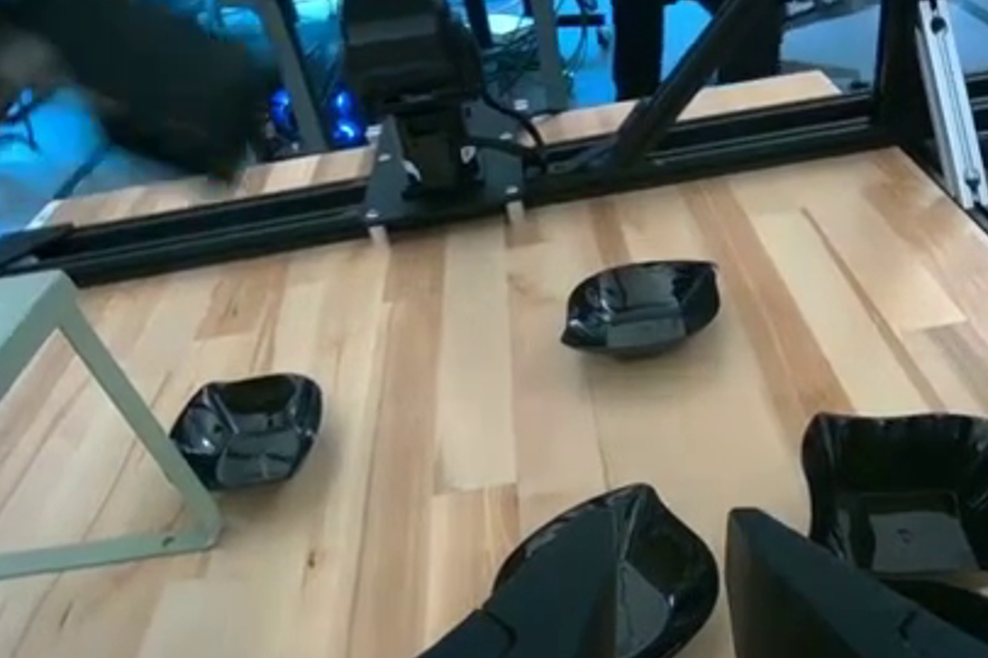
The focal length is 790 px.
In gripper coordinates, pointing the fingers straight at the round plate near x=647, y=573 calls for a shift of 0.7 centimeters to the right and 11.9 centimeters down.
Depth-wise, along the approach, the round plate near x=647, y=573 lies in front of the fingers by 18.7 centimeters.
